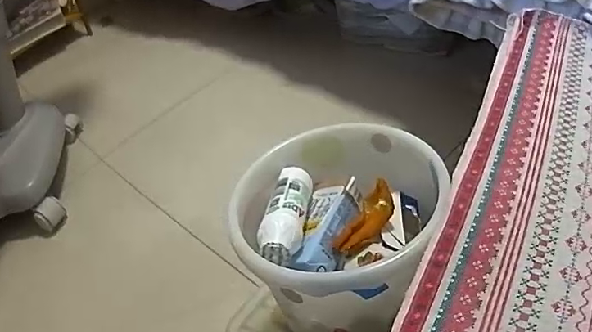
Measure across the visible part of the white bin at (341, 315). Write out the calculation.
True size ≈ 19.6 cm
Edge pixels: (285, 317), (377, 125)
Size in the image = sqrt((377 - 285)^2 + (317 - 125)^2) = 213 px
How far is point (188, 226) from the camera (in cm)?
84.3
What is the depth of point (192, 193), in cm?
89.4
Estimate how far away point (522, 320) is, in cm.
30.8
